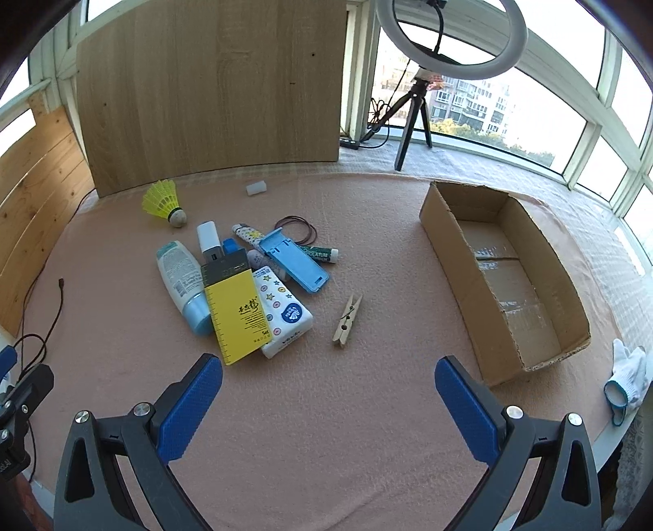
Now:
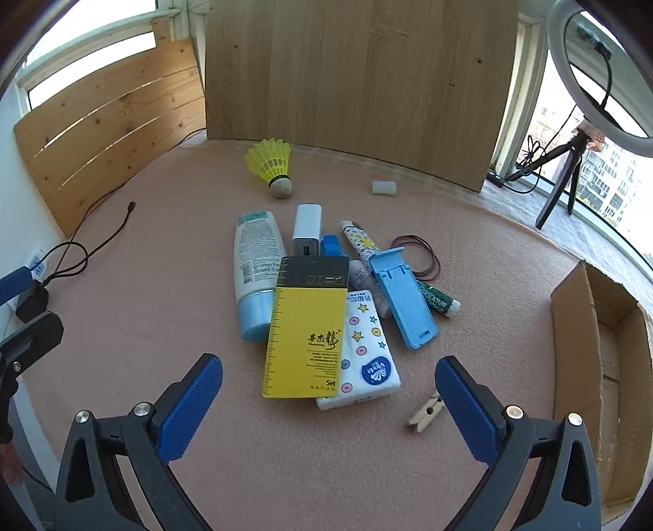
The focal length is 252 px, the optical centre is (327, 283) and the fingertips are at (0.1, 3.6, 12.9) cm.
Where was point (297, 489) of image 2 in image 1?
[283, 423]
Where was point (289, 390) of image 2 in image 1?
[242, 351]
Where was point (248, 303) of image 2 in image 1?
[189, 309]
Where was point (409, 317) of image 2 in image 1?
[303, 273]
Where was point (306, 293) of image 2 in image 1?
[225, 283]
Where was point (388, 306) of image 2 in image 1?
[285, 272]
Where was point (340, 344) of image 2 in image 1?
[260, 305]
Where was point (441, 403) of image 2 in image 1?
[351, 319]
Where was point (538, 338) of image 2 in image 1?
[416, 252]
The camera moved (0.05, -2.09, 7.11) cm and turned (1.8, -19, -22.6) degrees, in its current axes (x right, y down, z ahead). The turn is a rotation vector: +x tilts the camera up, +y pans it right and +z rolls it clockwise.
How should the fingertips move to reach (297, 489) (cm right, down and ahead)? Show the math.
Same point in image 1: (283, 423)
Lens distortion: too large to triangulate
Estimated depth ≈ 12.3 cm
Right of the camera ≈ -1.9 cm
Down from the camera ≈ 13.5 cm
Offset = (right, down, depth) − fingertips = (-1.9, 13.5, 12.3) − (0.1, 3.6, 12.9) = (-2.0, 9.9, -0.6) cm
Between the fingers? no
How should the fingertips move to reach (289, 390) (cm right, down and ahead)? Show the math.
Same point in image 1: (242, 351)
Lens distortion: too large to triangulate
Estimated depth ≈ 14.5 cm
Right of the camera ≈ -2.3 cm
Down from the camera ≈ 6.6 cm
Offset = (right, down, depth) − fingertips = (-2.3, 6.6, 14.5) − (0.1, 3.6, 12.9) = (-2.4, 3.0, 1.6) cm
Between the fingers? no
